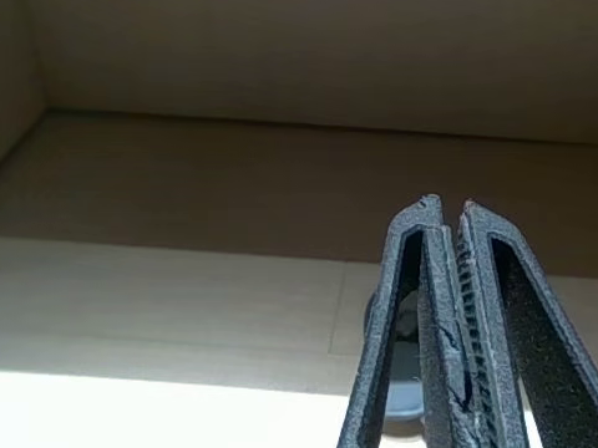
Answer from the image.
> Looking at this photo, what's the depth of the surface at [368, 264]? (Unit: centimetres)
Depth: 115.2cm.
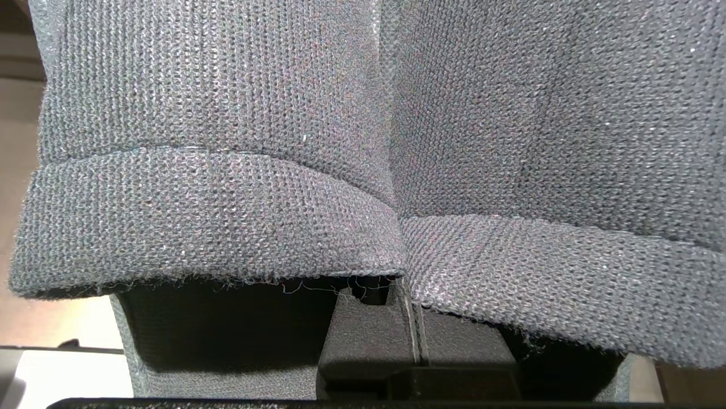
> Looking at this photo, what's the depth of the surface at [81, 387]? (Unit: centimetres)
Depth: 39.2cm.
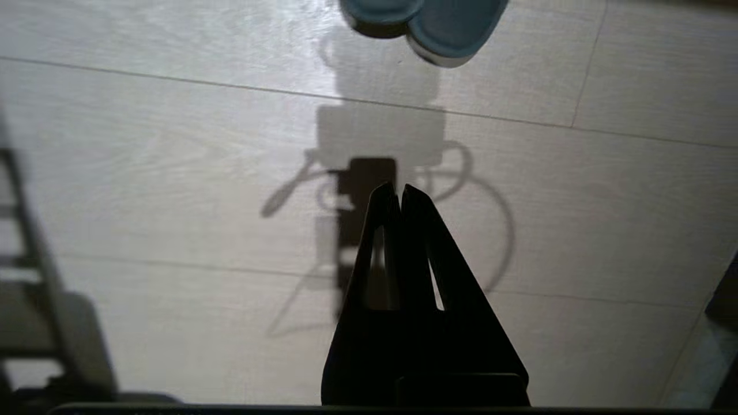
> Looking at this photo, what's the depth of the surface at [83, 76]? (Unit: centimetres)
Depth: 33.9cm.
